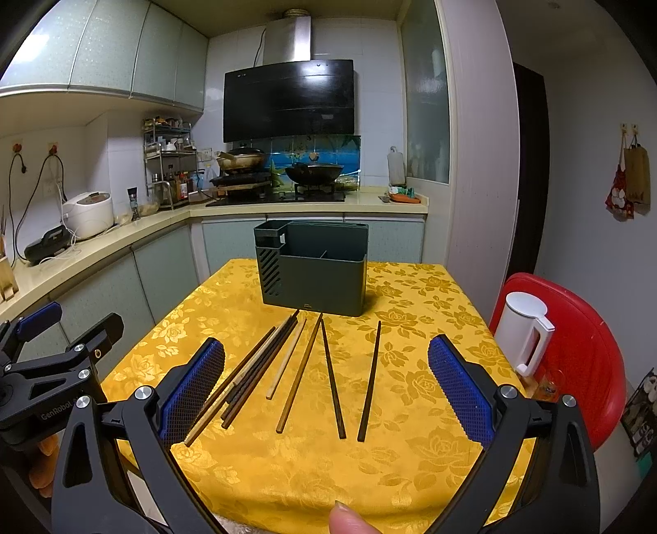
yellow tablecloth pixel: 410,472
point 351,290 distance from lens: 45.7 cm.
